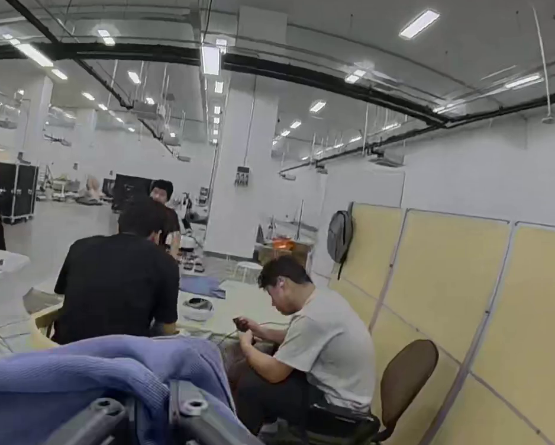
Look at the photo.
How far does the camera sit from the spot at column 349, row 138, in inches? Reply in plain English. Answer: The spot at column 349, row 138 appears at a camera distance of 307.3 in.
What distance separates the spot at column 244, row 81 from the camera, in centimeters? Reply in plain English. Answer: Seen from the camera, the spot at column 244, row 81 lies at a depth of 617.0 cm.
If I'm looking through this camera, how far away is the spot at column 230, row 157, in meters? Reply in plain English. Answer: The spot at column 230, row 157 is at a depth of 6.158 m.
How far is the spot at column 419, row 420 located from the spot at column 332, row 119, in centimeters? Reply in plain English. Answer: Measured in 3D, the distance from the spot at column 419, row 420 to the spot at column 332, row 119 is 690.9 cm.
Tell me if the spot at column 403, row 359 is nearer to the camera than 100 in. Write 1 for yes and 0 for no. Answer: 1
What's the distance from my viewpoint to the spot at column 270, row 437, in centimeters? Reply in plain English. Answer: From the viewpoint of this photo, the spot at column 270, row 437 is 147.7 cm away.
